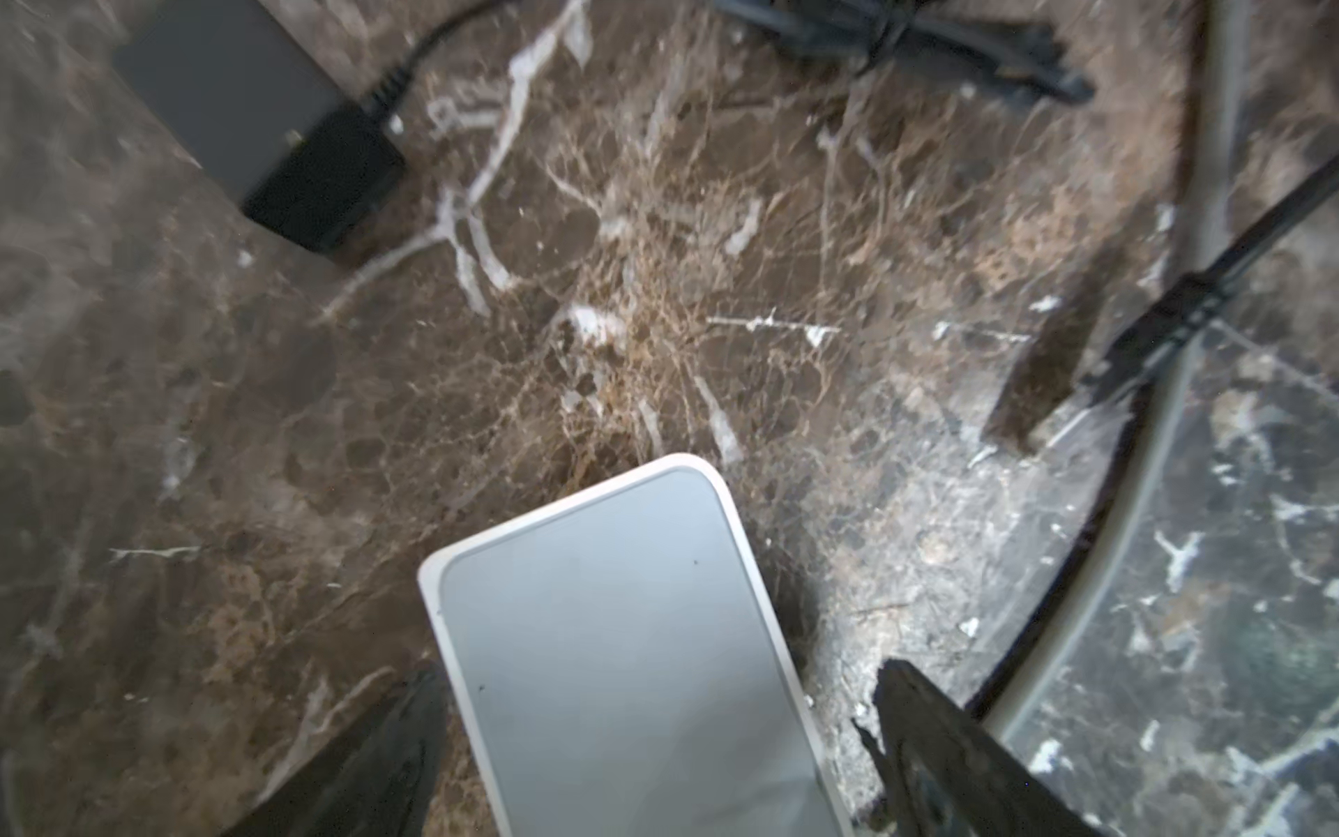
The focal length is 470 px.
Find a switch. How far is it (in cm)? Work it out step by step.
Pixel: (616, 652)
Edge pixels: (471, 748), (782, 637)
Span in the image = √((782 − 471)² + (748 − 637)²) = 330 px
True span ≈ 7.1 cm
Distance from the camera = focal length × true span / span in the image = 470 × 7.1 / 330 = 10.1 cm
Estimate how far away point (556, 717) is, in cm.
10.2
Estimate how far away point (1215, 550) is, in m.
0.116
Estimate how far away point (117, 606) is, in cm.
12.8
